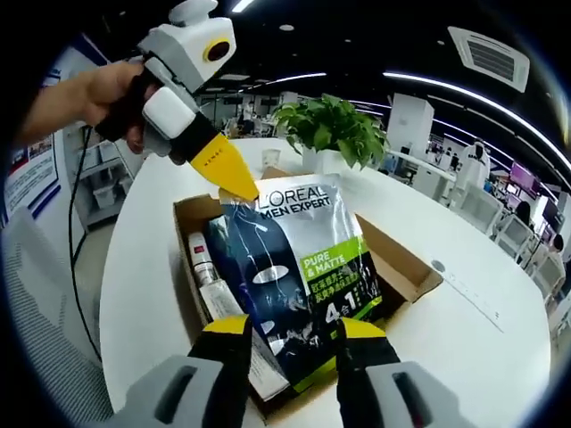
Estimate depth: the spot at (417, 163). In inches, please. roughly 95.1 inches
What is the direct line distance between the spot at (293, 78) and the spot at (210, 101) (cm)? roughly 291.4 centimeters
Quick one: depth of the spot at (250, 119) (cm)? roughly 481.7 centimeters
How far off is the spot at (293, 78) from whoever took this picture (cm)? roughly 447.2 centimeters
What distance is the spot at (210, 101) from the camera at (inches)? roughly 192.0 inches
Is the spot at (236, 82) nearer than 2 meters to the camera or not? no
